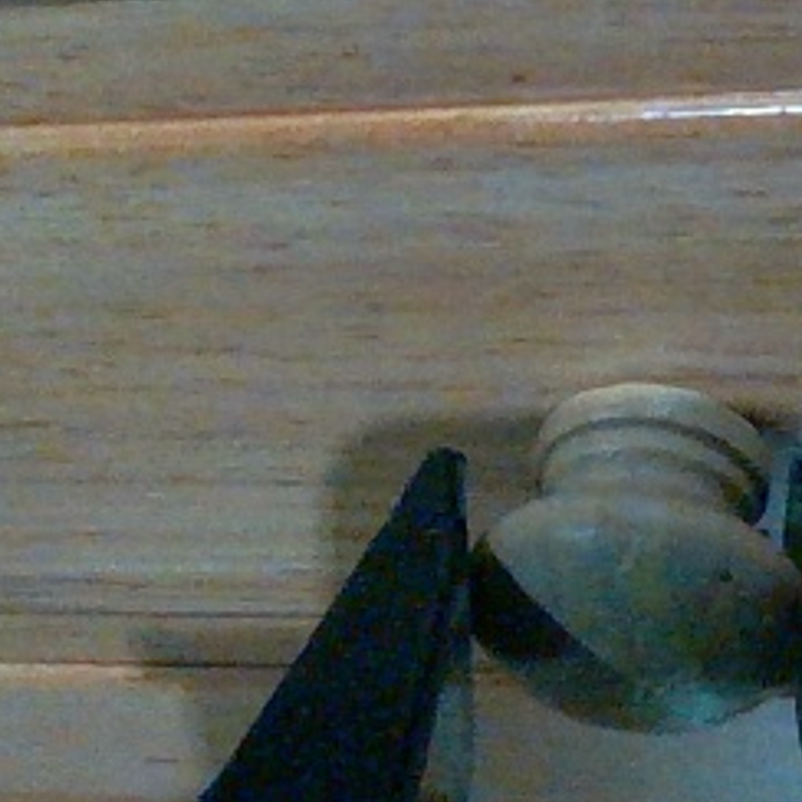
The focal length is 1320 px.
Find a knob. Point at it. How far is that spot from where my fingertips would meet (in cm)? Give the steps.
Where the fingertips would meet: pixel (623, 505), depth ~ 10.2 cm
Knob: pixel (636, 603), depth ~ 8.6 cm
Forward = object depth - fingertip depth = 8.6 - 10.2 = -1.6 cm
Right of the fingertips ~ -0.1 cm
Down from the fingertips ~ 0.3 cm
Straight-line distance = sqrt(forward**2 + right**2 + down**2) = sqrt((-1.6)**2 + (-0.1)**2 + 0.3**2) = 1.6 cm
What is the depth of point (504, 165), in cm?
8.4
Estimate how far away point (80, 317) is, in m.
0.096
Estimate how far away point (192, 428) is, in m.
0.104
